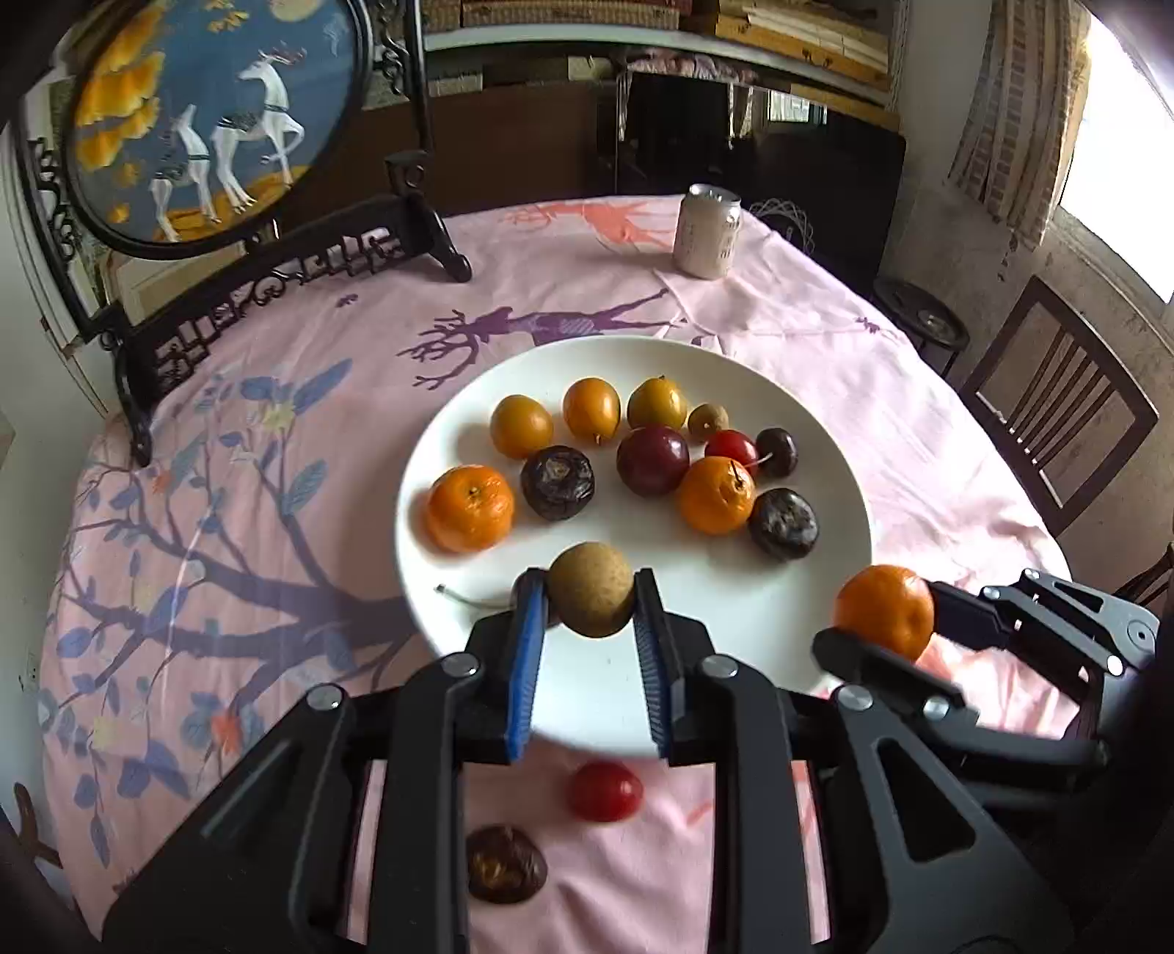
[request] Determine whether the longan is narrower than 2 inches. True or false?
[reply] true
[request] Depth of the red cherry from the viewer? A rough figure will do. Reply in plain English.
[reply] Its depth is about 6 inches.
